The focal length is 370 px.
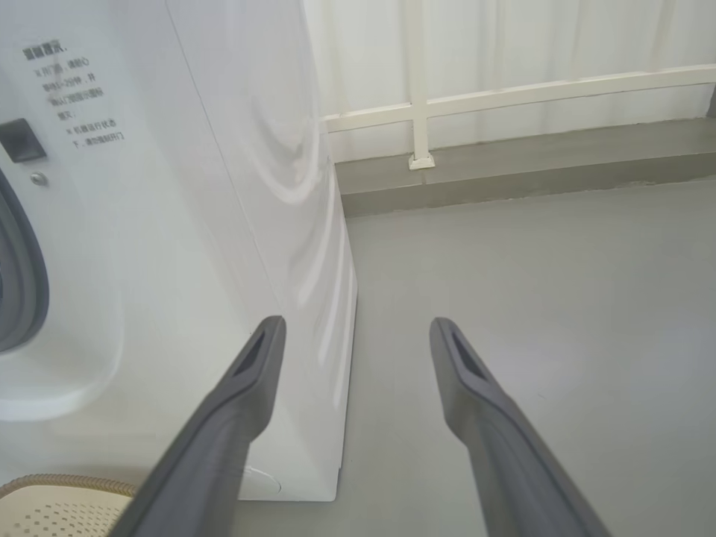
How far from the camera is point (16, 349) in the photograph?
0.305m

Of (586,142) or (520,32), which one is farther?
(586,142)

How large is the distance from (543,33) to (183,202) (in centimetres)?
97.3

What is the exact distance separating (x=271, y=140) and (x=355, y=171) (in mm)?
740

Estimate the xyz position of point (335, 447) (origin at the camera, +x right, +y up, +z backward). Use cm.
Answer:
(-2.7, -22.0, -44.2)

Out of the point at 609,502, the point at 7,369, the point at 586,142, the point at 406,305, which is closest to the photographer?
the point at 7,369

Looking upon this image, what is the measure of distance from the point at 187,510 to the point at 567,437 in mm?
520

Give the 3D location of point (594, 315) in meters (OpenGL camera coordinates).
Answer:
(0.387, -0.078, -0.603)

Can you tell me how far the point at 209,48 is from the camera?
0.213m

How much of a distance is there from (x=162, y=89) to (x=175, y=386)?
22.1 centimetres

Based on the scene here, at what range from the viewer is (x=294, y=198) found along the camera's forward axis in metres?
0.359

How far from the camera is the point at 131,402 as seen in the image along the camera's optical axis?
0.988 ft

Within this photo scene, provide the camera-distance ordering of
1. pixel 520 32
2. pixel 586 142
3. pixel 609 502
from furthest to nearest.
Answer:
pixel 586 142
pixel 520 32
pixel 609 502

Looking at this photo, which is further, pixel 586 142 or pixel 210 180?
pixel 586 142

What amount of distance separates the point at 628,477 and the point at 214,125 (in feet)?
1.771

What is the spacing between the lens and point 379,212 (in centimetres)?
97.1

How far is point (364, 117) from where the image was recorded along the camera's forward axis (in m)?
0.882

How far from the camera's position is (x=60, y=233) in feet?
0.737

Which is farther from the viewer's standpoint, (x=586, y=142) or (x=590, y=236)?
(x=586, y=142)

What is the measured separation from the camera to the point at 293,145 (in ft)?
1.208

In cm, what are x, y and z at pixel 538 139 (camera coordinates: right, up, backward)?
(49.8, 35.5, -101.0)

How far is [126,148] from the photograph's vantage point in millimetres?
171

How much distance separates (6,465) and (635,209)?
1.182 meters
